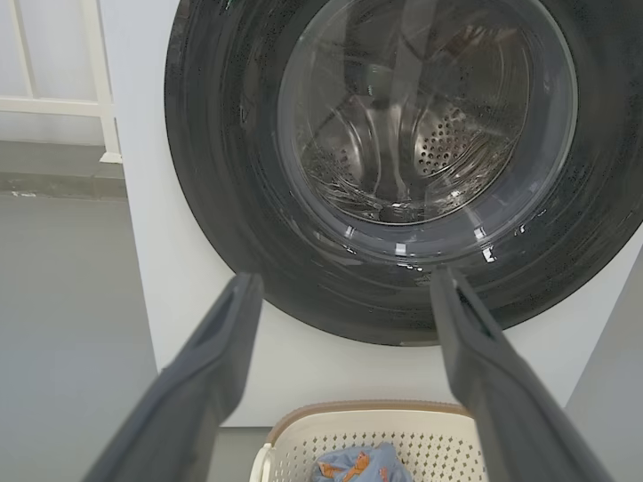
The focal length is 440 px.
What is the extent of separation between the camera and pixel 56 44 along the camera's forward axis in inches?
43.64

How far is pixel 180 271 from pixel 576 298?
472 millimetres

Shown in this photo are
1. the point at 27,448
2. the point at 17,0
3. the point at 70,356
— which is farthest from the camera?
the point at 17,0

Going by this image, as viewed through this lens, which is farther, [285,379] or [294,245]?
[285,379]

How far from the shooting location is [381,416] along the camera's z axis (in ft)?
1.80

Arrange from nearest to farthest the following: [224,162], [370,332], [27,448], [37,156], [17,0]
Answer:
[224,162] < [370,332] < [27,448] < [17,0] < [37,156]

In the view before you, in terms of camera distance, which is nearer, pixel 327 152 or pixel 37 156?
pixel 327 152

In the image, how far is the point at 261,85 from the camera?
0.39 metres

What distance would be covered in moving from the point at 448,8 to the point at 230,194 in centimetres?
26.3

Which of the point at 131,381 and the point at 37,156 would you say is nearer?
the point at 131,381

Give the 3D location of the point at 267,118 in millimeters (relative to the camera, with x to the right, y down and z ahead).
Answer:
(-51, -113, 410)

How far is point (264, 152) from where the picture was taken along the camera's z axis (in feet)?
1.39

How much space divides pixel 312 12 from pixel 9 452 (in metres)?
0.67

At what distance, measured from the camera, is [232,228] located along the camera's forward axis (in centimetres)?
43.9

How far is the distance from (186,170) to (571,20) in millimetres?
362

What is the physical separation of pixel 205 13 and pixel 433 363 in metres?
0.48

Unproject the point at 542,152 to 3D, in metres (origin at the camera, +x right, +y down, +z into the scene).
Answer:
(0.235, -0.093, 0.452)

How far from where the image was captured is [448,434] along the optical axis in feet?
1.82

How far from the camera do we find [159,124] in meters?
0.41

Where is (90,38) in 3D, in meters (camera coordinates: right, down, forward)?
(-0.554, -0.484, 1.063)

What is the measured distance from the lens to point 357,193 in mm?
490

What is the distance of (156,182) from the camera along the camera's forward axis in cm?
44.5

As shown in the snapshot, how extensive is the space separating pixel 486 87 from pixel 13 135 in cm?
138.0
